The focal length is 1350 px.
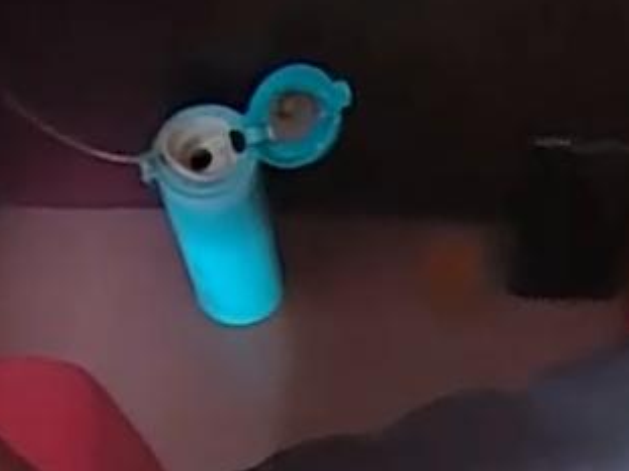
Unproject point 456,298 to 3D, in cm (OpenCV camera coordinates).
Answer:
(10.2, 4.5, 97.5)

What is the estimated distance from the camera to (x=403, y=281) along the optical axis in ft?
3.220

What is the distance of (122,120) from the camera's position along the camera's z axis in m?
0.869

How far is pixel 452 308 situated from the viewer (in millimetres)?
978

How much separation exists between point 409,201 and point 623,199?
15.3 cm

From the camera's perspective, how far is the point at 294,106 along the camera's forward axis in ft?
2.502

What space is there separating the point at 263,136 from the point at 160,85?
10.2cm

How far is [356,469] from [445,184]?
1.640 feet

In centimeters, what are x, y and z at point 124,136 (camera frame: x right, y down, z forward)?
(-12.2, -6.4, 87.8)

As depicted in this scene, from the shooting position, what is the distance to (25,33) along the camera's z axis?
2.690ft

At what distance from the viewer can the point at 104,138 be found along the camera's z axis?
0.879 meters

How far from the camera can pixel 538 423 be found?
0.446 metres

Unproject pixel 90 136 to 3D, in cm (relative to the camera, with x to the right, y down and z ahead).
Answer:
(-14.4, -6.4, 87.7)

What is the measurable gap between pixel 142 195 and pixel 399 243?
0.612 feet

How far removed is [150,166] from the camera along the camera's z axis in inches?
30.92

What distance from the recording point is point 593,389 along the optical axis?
0.447 meters
